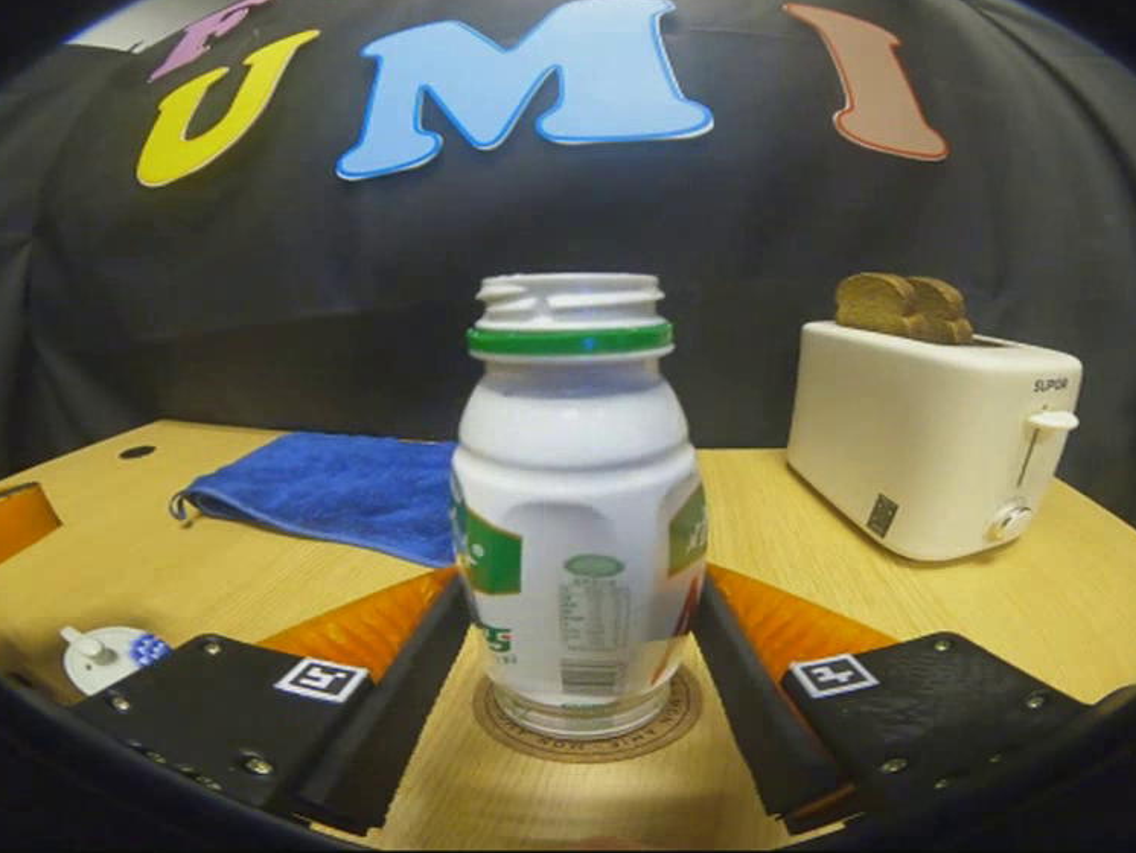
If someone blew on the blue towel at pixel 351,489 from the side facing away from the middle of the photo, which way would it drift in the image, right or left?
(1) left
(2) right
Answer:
2
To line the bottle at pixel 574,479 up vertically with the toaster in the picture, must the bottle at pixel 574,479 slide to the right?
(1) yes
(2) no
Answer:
1
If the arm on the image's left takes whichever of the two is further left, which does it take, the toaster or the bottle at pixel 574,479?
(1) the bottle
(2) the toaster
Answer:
1
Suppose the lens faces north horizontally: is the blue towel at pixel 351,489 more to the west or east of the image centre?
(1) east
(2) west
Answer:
2
